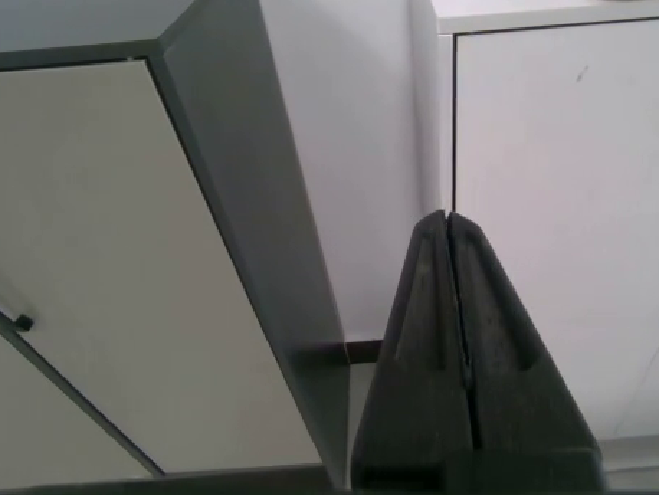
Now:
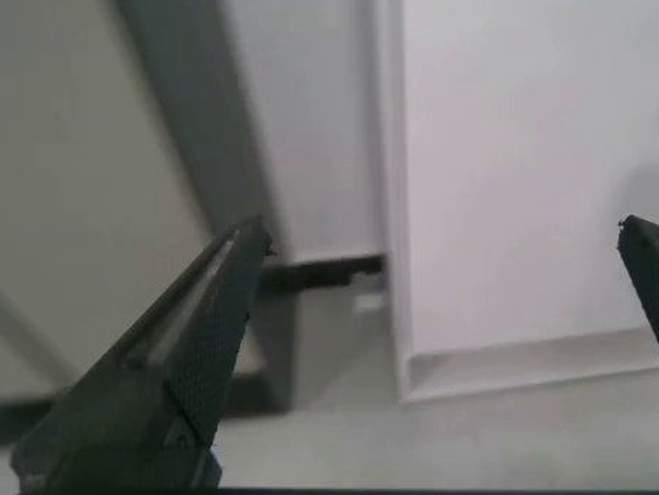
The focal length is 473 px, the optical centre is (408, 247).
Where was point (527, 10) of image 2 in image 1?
[566, 226]
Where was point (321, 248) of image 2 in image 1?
[373, 332]
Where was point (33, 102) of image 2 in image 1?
[164, 292]
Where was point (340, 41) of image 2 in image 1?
[397, 174]
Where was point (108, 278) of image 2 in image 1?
[203, 400]
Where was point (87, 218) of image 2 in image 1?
[192, 362]
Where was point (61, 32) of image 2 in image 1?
[191, 251]
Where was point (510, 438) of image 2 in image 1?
out of view
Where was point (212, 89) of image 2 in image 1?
[291, 238]
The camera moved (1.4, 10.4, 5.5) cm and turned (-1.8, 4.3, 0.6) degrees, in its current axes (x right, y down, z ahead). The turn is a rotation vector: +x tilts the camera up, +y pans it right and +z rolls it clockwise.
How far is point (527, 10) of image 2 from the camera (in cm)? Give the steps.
Same point in image 1: (566, 226)
Lens distortion: small
With the camera's turn undone = (566, 226) rotated by (1.8, -4.3, -0.6) degrees = (527, 210)
Disparity in y = 210 - 10 = 200 px
Pixels from centre = 210 - 247 = -37 px
Depth = (focal length * move down - pixels from centre * move ahead) / disparity = (473 * 10.4 - (-37) * 5.5) / 200 = (4919.2 - (-203.5)) / 200 = 5122.7 / 200 = 25.6 cm
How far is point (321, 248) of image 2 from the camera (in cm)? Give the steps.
Same point in image 1: (373, 332)
Lens distortion: small
With the camera's turn undone = (373, 332) rotated by (1.8, -4.3, -0.6) degrees = (338, 318)
Disparity in y = 318 - 248 = 70 px
Pixels from centre = 318 - 247 = 71 px
Depth = (focal length * move down - pixels from centre * move ahead) / disparity = (473 * 10.4 - 71 * 5.5) / 70 = (4919.2 - 390.5) / 70 = 4528.7 / 70 = 64.7 cm
